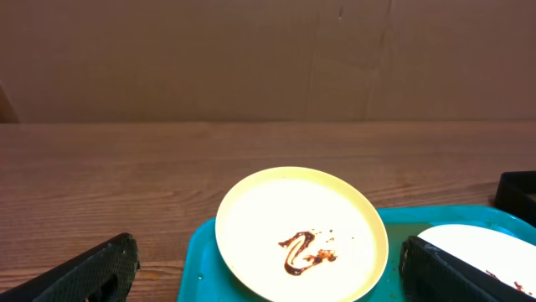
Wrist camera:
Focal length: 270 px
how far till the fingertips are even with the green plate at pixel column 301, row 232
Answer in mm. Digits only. 165
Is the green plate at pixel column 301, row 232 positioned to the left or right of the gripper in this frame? right
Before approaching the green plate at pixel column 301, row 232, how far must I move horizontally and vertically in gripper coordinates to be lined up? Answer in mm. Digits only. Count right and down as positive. [38, 145]
